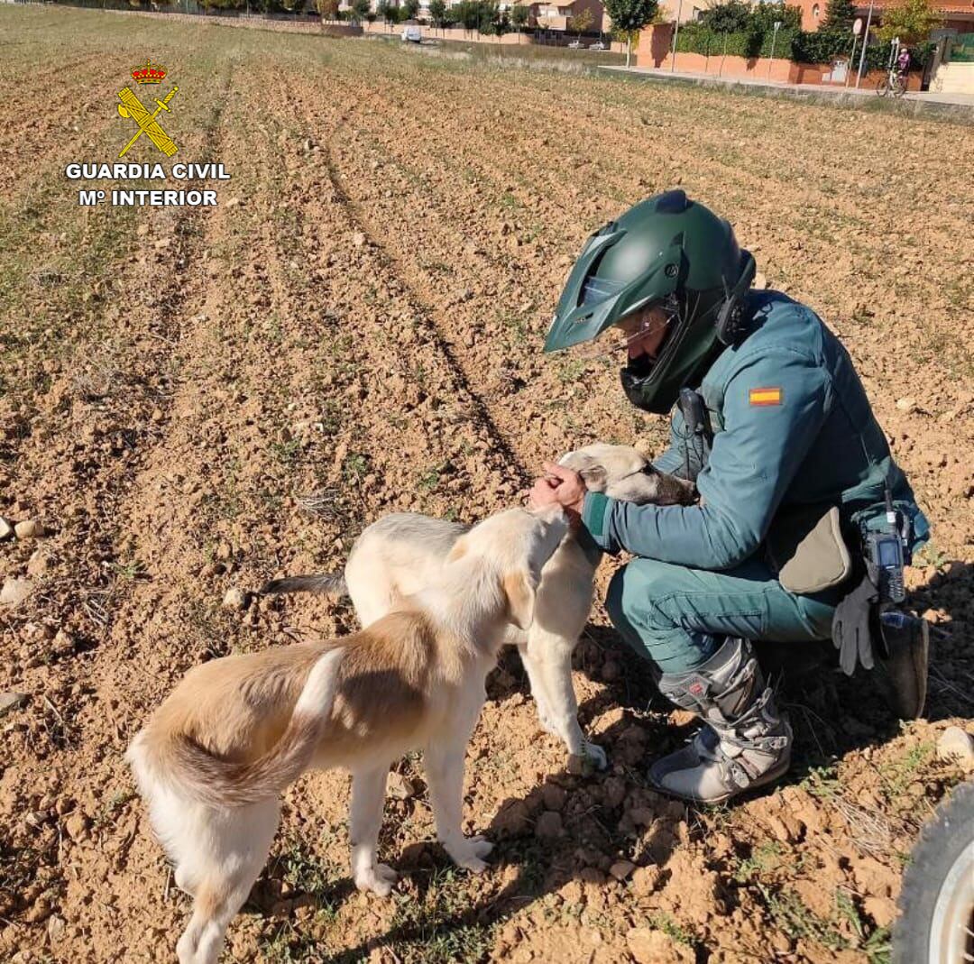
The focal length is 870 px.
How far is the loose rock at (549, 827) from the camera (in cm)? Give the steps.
Endpoints: (534, 830), (564, 830)
True size ≈ 11.3 cm
Apparent size = 564 − 534 = 30 px
Depth = focal length × true size / apparent size = 870 × 11.3 / 30 = 327.7 cm
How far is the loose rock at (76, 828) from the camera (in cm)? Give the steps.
Endpoints: (77, 810), (77, 842)
True size ≈ 12.0 cm
Apparent size = 842 − 810 = 32 px
Depth = focal length × true size / apparent size = 870 × 12.0 / 32 = 326.2 cm
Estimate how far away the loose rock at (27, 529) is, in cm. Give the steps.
Endpoints: (14, 530), (44, 527)
True size ≈ 16.8 cm
Apparent size = √((44 − 14)² + (530 − 527)²) = 30 px
Depth = focal length × true size / apparent size = 870 × 16.8 / 30 = 487.2 cm
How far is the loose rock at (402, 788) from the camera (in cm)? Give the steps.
Endpoints: (386, 788), (415, 788)
True size ≈ 11.5 cm
Apparent size = 415 − 386 = 29 px
Depth = focal length × true size / apparent size = 870 × 11.5 / 29 = 345.0 cm
